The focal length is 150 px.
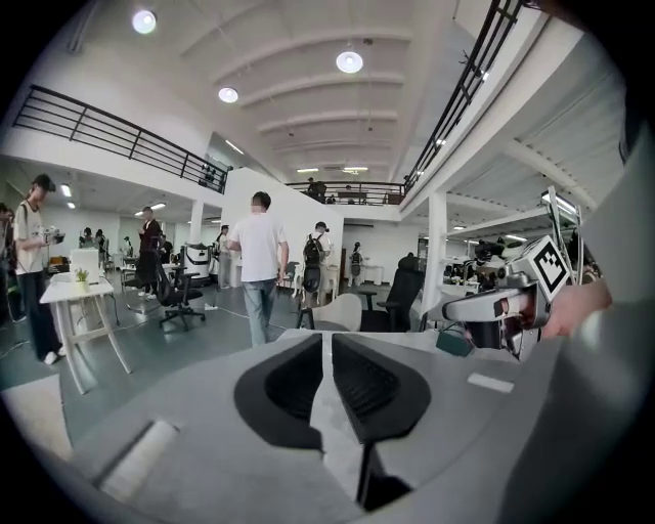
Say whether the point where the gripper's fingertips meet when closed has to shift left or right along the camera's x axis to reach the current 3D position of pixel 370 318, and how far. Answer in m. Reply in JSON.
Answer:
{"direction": "right", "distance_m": 0.486}

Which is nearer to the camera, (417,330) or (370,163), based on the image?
(417,330)

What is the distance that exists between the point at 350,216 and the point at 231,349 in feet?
15.317

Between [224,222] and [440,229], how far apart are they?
5.680 m

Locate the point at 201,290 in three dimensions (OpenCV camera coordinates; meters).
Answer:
(-3.042, 0.765, 3.121)

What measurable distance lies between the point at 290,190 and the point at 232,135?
142.95 inches

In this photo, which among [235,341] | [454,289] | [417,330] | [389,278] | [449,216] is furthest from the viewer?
[389,278]

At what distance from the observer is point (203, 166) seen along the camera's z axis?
3.651m

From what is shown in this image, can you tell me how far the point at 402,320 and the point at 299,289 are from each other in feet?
9.071

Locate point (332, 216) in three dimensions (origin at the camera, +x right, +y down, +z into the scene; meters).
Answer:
(0.143, -1.075, 3.837)

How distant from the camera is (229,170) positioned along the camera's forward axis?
4643mm

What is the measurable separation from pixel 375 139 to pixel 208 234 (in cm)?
863.7

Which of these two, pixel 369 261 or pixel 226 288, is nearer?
pixel 226 288

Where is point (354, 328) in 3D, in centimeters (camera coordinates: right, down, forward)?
(19.4, 47.8, 100.4)

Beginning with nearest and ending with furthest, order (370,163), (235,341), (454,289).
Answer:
1. (235,341)
2. (454,289)
3. (370,163)

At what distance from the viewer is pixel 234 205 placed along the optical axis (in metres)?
4.287

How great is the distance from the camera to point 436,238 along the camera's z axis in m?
2.400

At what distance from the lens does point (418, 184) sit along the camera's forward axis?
115.75 inches

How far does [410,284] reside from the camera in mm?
1484

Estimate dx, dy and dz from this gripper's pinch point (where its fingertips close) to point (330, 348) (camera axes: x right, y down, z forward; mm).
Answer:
(7, 316, 474)

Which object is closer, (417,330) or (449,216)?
(417,330)

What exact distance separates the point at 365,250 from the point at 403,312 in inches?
176.46

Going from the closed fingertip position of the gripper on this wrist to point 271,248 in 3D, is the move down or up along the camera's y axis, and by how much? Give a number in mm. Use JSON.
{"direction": "up", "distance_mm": 160}

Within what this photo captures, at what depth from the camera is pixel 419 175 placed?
3.680m

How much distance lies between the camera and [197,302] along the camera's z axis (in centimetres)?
239.5

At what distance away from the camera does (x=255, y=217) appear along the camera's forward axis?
1.448 metres

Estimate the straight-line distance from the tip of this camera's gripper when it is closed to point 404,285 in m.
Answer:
1.726
